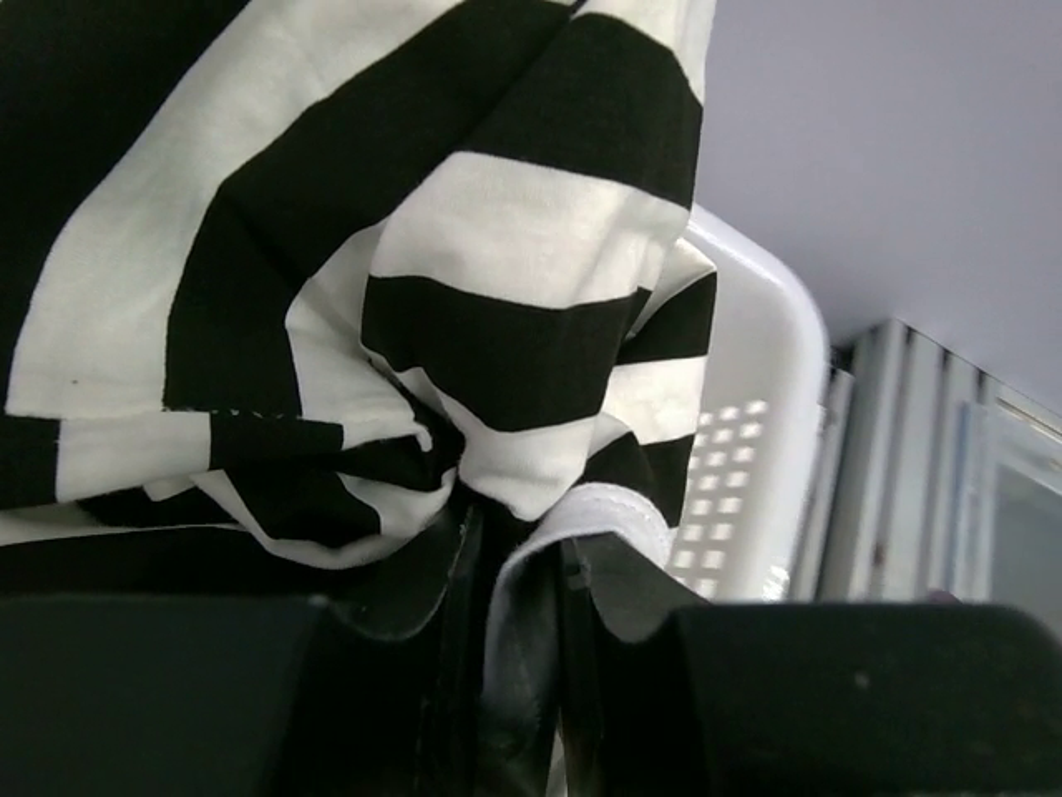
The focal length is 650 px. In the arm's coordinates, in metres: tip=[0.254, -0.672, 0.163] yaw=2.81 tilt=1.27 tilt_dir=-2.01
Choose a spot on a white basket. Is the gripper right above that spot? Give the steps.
White basket: at (757, 435)
Going straight down, the gripper lands at: (525, 488)
Gap right in the image ~ 0.100 m
Gap up in the image ~ 0.038 m
Image right, in the arm's axes = (cos(yaw), sin(yaw)) = (cos(2.81), sin(2.81)) = (-0.946, 0.326)
Image up, in the arm's axes = (-sin(yaw), cos(yaw)) = (-0.326, -0.946)
Move = gap right * image right + gap up * image up = 0.100 * (-0.946, 0.326) + 0.038 * (-0.326, -0.946) = (-0.107, -0.003) m
New position = tip + move = (0.254, -0.672) + (-0.107, -0.003) = (0.147, -0.675) m
Distance to move = sqrt((-0.107)**2 + (-0.003)**2) = 0.107 m
Lined up (within 0.02 m)? 0.107 >= 0.02, so no
